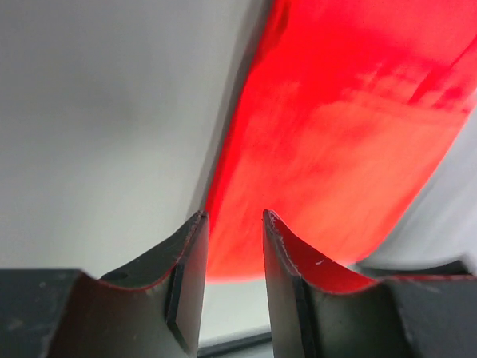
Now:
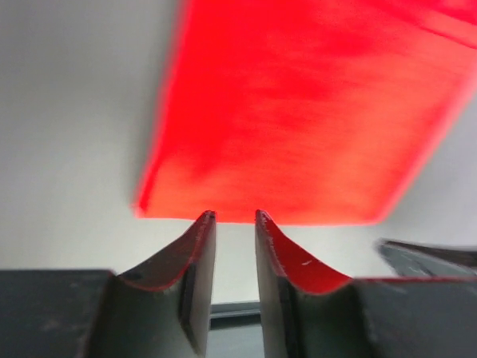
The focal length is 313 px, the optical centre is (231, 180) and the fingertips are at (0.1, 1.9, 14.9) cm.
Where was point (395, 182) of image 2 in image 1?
[392, 217]
